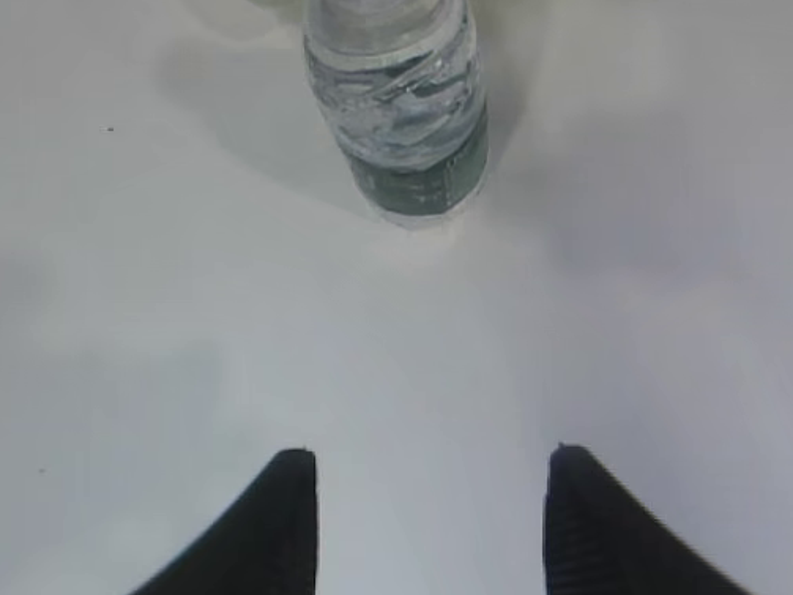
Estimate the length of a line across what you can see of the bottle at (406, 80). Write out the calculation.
Real size ≈ 5.6 cm
Opposite edges: (310, 82), (482, 80)
Apparent size = √((482 − 310)² + (82 − 80)²) = 172 px
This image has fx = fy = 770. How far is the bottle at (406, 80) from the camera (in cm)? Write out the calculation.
Distance from the camera = focal length × real size ÷ apparent size = 770 × 5.6 ÷ 172 = 25.1 cm
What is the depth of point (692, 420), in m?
0.321
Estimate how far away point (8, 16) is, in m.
0.399
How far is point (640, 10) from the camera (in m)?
0.364
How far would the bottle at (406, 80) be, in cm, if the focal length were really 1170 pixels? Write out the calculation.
Distance from the camera = focal length × real size ÷ apparent size = 1170 × 5.6 ÷ 172 = 38.1 cm
